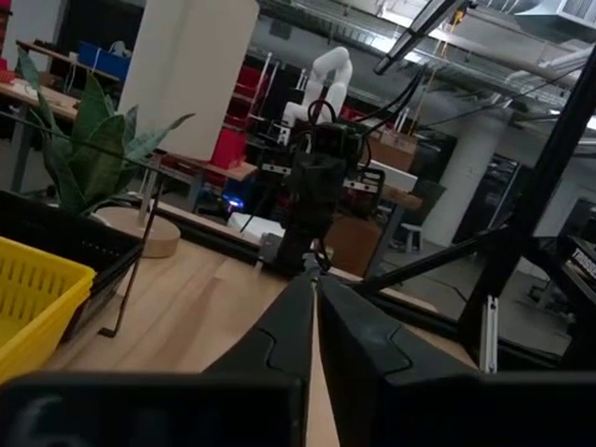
The camera is separated from pixel (487, 138) by 4.52 meters.
Between pixel (241, 145) and pixel (32, 40), the object deeper in the scene is pixel (32, 40).
Between pixel (355, 415) and pixel (477, 134), the nearer to the camera turns out to be pixel (355, 415).
In the comparison between pixel (173, 282) and pixel (573, 347), the closer to the camera is pixel (173, 282).
The straight-line distance between pixel (487, 138) and pixel (32, 40) is 4.76 meters.
Straight-line distance, pixel (173, 282) to pixel (477, 134): 4.64 meters.
